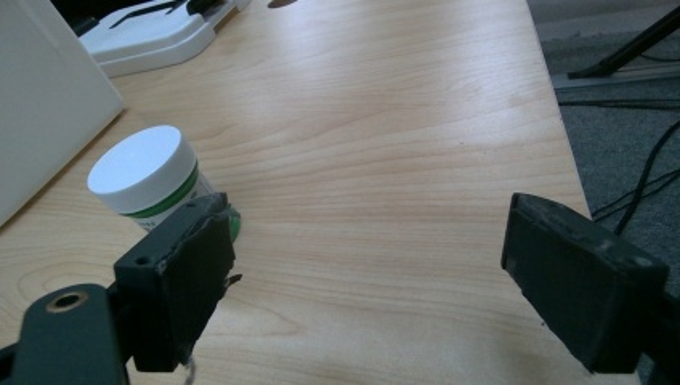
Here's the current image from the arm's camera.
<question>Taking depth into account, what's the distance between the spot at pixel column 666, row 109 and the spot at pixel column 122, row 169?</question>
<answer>49.6 in.</answer>
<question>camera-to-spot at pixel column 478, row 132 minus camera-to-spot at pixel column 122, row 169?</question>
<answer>1.6 in.</answer>
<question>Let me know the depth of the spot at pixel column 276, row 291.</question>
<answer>5.5 in.</answer>
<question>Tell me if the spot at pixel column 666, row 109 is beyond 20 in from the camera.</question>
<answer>Yes.</answer>
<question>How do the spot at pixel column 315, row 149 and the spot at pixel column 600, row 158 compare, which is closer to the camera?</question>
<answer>The spot at pixel column 315, row 149.</answer>
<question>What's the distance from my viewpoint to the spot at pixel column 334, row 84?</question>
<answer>9.7 in.</answer>
